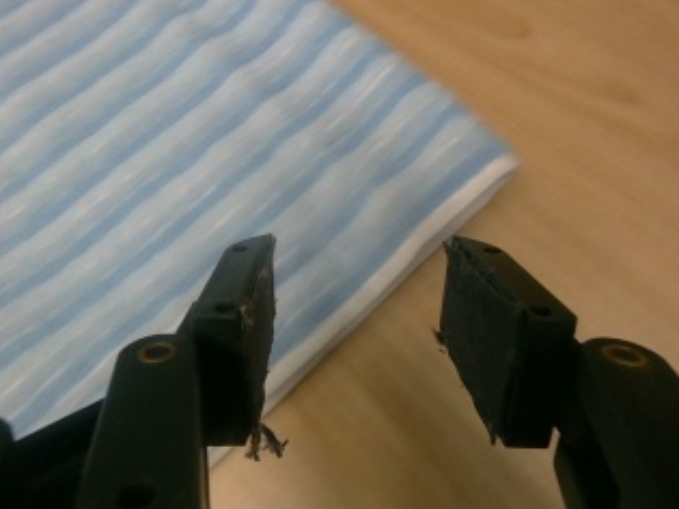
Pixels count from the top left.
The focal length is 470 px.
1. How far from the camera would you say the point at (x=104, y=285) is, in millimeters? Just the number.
160
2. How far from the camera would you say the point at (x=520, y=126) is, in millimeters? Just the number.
183
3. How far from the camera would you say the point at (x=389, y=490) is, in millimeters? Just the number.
142
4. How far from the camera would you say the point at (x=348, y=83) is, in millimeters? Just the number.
188
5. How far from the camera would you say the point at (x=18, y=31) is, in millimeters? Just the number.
195
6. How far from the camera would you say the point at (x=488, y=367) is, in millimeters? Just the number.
83
